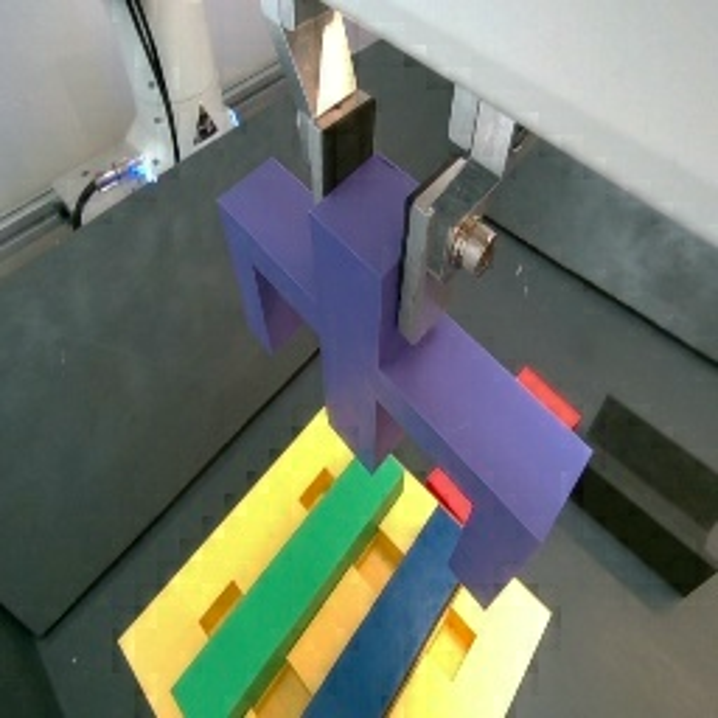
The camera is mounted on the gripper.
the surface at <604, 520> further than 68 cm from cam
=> No
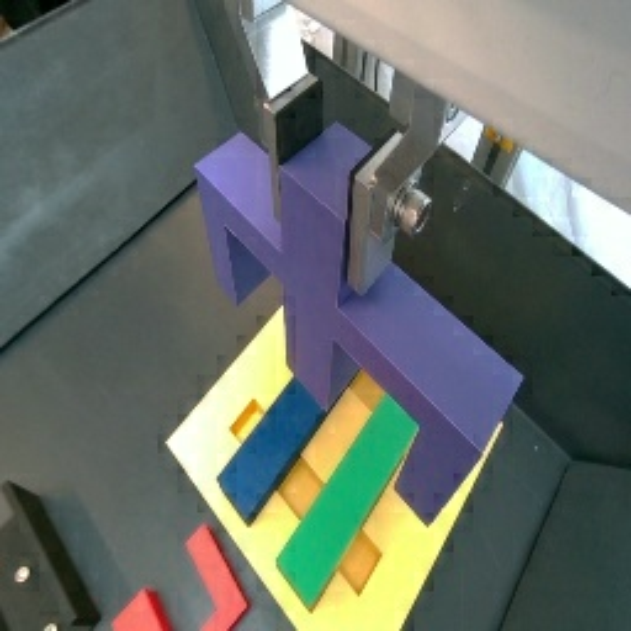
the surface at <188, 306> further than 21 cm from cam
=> Yes
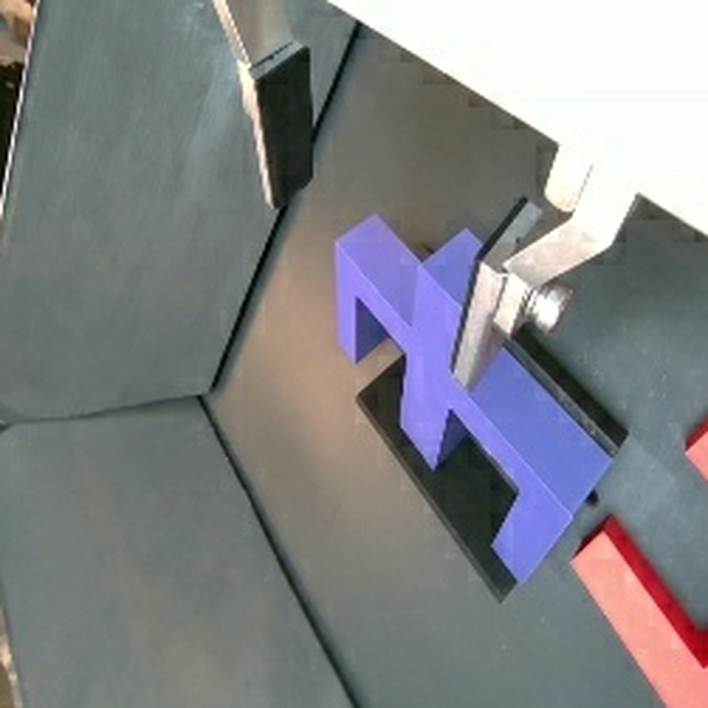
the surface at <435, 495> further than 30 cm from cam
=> No
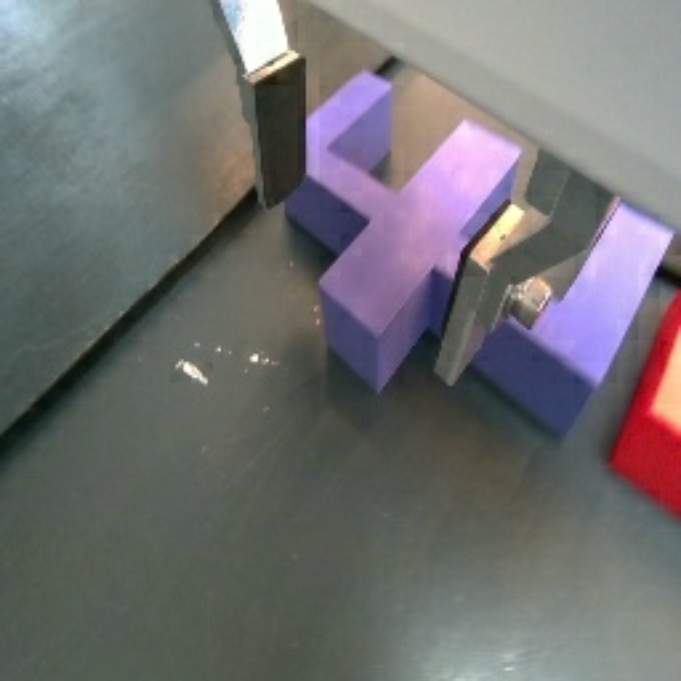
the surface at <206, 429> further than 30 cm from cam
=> No
